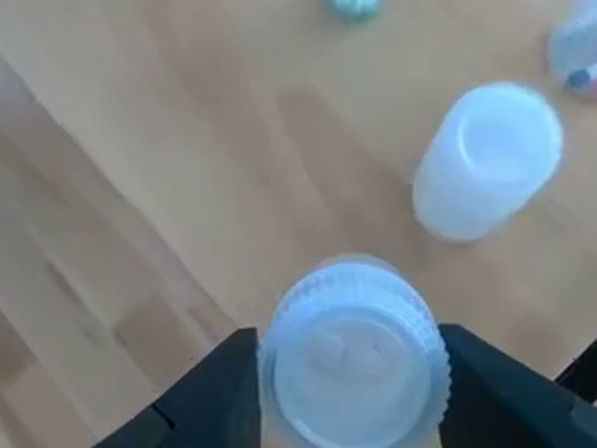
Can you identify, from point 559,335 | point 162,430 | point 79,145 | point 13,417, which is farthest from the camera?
point 13,417

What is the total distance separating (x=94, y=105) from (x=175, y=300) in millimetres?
158

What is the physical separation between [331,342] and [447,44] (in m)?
0.169

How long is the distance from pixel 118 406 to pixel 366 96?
239 millimetres

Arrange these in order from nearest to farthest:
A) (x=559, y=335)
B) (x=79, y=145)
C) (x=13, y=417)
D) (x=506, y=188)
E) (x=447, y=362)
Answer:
(x=447, y=362), (x=506, y=188), (x=559, y=335), (x=79, y=145), (x=13, y=417)

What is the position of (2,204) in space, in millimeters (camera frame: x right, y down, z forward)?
(-189, -12, 377)

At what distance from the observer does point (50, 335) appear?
358 mm

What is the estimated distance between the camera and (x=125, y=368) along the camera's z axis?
1.156 feet

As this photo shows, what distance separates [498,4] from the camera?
231 millimetres

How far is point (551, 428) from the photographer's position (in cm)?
6.7

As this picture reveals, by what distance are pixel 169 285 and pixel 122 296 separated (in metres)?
0.030

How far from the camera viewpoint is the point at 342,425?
9.3cm

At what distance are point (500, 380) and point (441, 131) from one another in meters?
0.101

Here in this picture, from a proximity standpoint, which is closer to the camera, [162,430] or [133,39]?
[162,430]

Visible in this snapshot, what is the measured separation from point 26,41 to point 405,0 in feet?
0.493

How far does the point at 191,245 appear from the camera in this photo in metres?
0.218

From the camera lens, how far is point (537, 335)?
0.204m

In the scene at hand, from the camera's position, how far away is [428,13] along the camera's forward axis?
0.760 feet

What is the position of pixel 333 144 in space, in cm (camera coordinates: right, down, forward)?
(1.3, -2.9, 22.3)

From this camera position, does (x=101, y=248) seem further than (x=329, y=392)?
Yes

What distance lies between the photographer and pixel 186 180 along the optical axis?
0.223 meters

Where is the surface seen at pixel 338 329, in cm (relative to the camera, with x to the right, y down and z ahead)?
(0.6, 1.6, 9.2)

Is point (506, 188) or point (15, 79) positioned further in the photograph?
point (15, 79)
